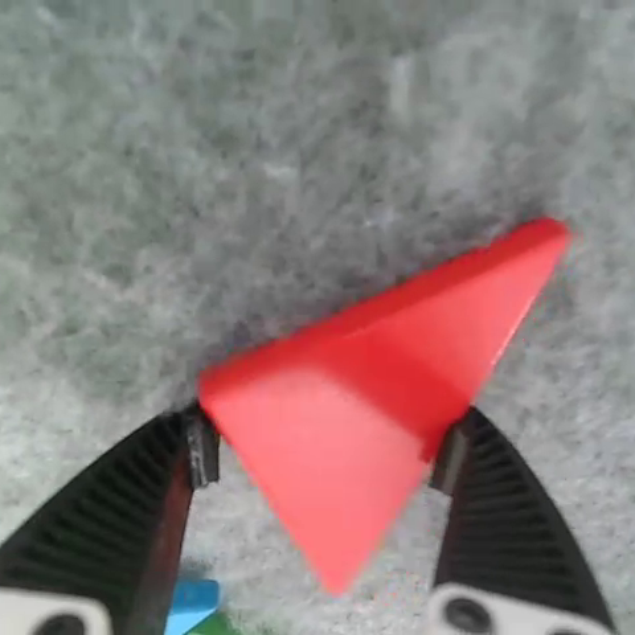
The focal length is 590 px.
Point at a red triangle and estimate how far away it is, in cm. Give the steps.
Position in the image: (335, 413)
Opposite edges: (262, 488), (530, 306)
Span in pixels = √((530 − 262)² + (488 − 306)²) = 324 px
True span ≈ 5.9 cm
Distance = focal length × true span / span in pixels = 590 × 5.9 / 324 = 10.7 cm
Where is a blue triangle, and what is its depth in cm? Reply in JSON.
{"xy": [195, 595], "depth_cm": 14.0}
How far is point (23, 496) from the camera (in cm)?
12.7
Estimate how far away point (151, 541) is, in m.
0.089
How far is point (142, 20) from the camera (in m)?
0.084
